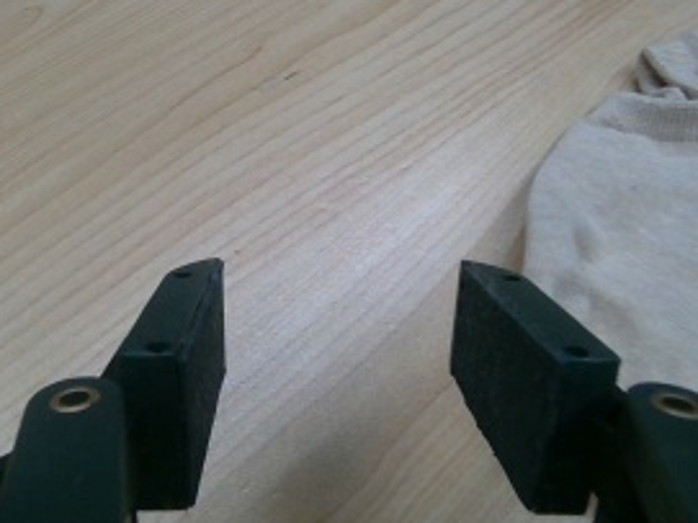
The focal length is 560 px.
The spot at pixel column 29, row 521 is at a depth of 0.045 meters.
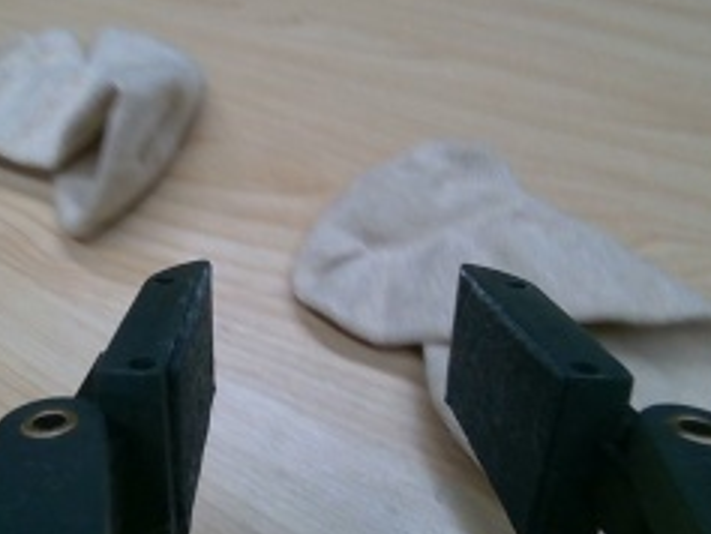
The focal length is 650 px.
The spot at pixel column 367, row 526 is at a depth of 0.143 meters.
